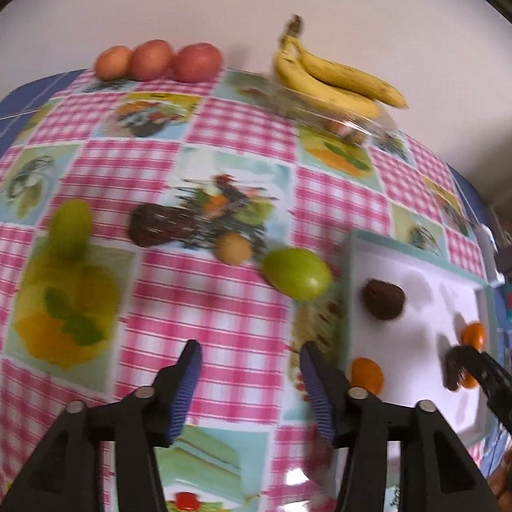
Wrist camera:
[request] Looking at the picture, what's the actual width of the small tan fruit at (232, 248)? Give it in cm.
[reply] 2.8 centimetres.
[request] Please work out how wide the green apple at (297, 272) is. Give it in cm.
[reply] 3.9 centimetres.
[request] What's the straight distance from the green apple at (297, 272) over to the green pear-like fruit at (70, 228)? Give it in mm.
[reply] 176 millimetres.
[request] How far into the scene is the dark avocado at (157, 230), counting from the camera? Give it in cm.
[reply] 16.9 centimetres.
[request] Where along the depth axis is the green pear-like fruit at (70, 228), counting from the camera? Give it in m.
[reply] 0.148 metres.
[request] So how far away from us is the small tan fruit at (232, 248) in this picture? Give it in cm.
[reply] 18.2 centimetres.
